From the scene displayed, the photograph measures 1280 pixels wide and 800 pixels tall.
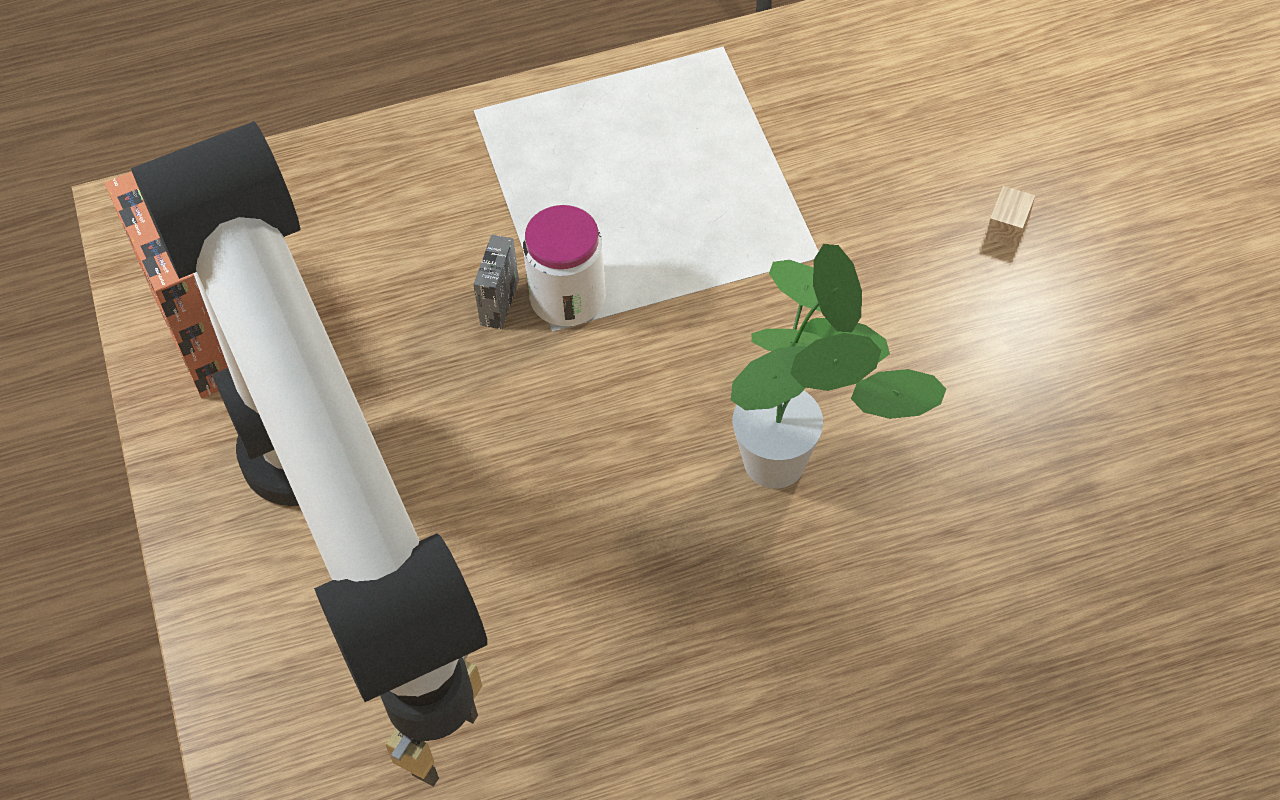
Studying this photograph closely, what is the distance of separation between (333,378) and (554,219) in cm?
60.7

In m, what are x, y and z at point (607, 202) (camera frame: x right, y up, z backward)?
(-0.039, 0.237, -2.168)

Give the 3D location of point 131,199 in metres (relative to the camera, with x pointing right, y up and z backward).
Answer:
(-0.541, 0.213, -1.923)

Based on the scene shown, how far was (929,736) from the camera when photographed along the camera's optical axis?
5.906 feet

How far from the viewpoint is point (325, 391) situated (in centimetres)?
143.1

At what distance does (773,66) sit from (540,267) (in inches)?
19.19

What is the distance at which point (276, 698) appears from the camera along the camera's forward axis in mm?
1839

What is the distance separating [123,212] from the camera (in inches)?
75.34

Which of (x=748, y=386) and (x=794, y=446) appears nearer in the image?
(x=748, y=386)

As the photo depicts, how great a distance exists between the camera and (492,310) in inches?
80.48

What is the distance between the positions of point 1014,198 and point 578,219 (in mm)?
517

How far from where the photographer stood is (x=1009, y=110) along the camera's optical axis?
7.319ft

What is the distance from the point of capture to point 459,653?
142.2 cm

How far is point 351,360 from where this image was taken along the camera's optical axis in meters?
2.056

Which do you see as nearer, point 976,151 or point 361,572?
point 361,572

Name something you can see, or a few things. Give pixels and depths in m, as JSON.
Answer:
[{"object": "block", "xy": [1010, 217], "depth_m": 2.093}]

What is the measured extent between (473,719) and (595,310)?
1.880 ft

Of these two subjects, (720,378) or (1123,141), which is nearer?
(720,378)
